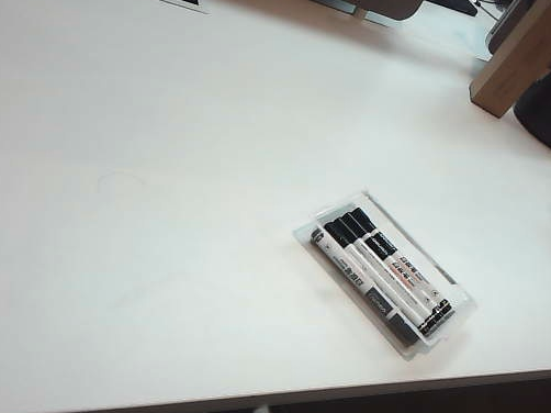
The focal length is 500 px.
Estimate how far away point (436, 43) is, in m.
1.031
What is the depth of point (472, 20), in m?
1.256
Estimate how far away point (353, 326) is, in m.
0.450
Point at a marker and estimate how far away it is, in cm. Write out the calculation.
Location: (400, 325)
Edges: (316, 230), (414, 342)
Size in the image = √((414 − 316)² + (342 − 230)²) = 149 px
True size ≈ 14.1 cm
Distance = focal length × true size / size in the image = 500 × 14.1 / 149 = 47.3 cm
